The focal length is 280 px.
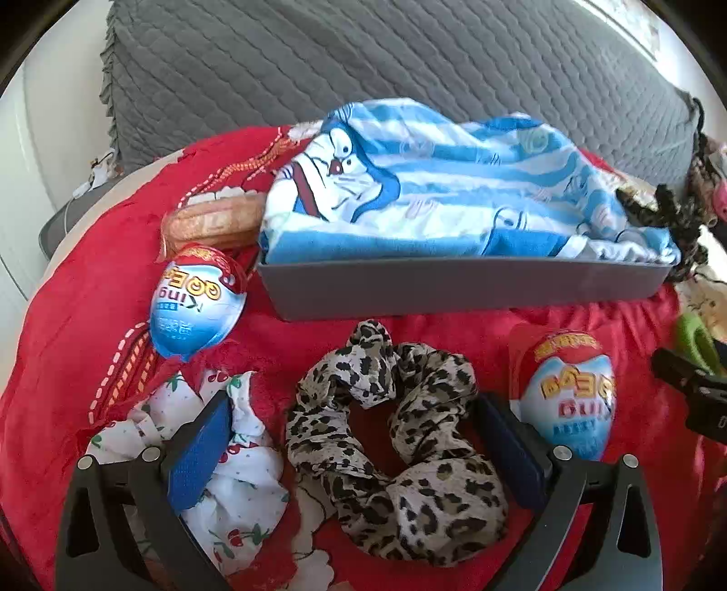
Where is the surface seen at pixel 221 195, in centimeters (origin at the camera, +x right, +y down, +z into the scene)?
(-13.1, -11.0, 22.8)

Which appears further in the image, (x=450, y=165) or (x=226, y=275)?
(x=450, y=165)

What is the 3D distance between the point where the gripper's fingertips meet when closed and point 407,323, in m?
0.04

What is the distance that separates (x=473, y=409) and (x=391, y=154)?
0.852 feet

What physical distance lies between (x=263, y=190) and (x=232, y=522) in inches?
10.17

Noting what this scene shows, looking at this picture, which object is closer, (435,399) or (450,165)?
(435,399)

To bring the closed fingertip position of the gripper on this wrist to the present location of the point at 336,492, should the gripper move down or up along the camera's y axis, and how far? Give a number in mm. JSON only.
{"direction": "down", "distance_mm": 24}

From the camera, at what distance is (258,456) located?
0.311 ft

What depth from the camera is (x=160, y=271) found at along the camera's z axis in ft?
0.53

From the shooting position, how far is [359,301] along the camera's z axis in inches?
5.41

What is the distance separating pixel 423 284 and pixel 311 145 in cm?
18.2

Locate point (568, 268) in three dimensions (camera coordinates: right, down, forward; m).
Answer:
(0.113, -0.023, 0.120)

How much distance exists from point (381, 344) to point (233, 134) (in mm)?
451

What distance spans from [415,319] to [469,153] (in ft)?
0.72

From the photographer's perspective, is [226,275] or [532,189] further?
[532,189]

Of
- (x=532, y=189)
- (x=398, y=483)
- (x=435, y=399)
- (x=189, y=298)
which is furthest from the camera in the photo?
(x=532, y=189)

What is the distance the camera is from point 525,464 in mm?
64

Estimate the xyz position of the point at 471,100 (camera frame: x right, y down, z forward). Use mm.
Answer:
(240, -451, 439)

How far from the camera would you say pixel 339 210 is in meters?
0.19

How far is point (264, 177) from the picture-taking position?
0.843 ft

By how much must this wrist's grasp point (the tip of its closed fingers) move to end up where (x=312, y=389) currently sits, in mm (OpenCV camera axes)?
(-17, -7, -34)

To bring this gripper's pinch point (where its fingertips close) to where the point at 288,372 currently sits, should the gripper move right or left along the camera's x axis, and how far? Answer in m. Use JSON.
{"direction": "left", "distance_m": 0.033}

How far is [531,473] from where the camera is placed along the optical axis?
0.197ft

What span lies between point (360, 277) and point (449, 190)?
154mm

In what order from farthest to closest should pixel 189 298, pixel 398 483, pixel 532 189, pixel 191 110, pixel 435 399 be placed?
pixel 191 110 > pixel 532 189 > pixel 189 298 > pixel 435 399 > pixel 398 483

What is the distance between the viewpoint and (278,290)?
13.0 cm

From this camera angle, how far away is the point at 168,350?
0.375 feet
